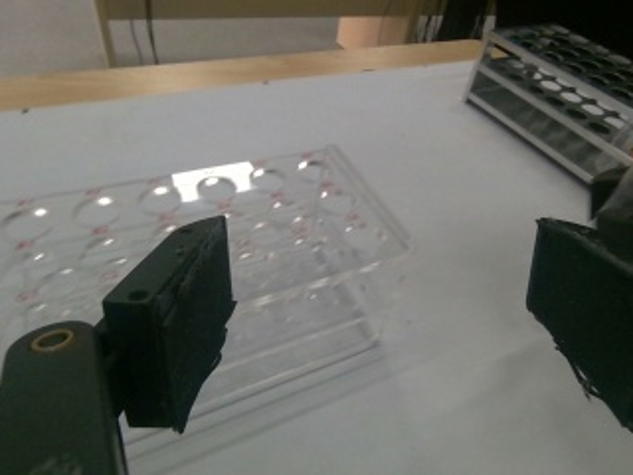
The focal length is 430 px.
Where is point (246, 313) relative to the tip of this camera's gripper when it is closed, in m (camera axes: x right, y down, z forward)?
(-0.044, 0.030, 0.072)

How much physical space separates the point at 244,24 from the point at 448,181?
7.723 feet

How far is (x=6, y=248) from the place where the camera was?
0.508ft

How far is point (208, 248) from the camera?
8.8 centimetres

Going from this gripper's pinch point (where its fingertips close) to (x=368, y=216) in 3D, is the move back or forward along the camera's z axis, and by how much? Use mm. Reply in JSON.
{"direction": "forward", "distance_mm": 77}

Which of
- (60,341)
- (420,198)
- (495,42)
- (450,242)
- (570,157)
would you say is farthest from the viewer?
(495,42)

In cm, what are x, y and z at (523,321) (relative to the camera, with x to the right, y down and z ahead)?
(12.2, 5.0, 24.7)

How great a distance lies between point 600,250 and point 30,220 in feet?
0.601

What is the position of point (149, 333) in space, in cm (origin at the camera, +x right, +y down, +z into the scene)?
(-2.6, 1.5, 6.7)

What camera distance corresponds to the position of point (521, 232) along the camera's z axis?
30.4 centimetres

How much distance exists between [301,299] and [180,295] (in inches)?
4.82

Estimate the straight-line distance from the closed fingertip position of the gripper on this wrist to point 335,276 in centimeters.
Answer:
5.8

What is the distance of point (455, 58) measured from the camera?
0.575 meters

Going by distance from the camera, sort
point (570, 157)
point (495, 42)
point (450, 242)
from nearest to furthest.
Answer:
point (450, 242) < point (570, 157) < point (495, 42)

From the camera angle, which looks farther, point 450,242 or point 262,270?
point 450,242

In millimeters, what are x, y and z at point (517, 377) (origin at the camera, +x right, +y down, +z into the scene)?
(106, 73, 220)

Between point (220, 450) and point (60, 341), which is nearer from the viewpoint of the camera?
point (60, 341)

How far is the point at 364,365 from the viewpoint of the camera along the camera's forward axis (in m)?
0.216

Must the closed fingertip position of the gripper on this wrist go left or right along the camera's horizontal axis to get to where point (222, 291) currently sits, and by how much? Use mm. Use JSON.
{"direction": "left", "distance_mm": 35}

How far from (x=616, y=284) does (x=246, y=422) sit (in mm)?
162

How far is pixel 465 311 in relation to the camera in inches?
9.72

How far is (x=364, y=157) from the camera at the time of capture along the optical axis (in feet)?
1.142

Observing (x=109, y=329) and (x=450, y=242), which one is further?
(x=450, y=242)

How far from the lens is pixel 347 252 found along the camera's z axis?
0.572 feet

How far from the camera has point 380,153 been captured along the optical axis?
1.165 feet

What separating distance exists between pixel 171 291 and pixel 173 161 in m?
0.262

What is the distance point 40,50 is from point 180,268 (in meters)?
2.263
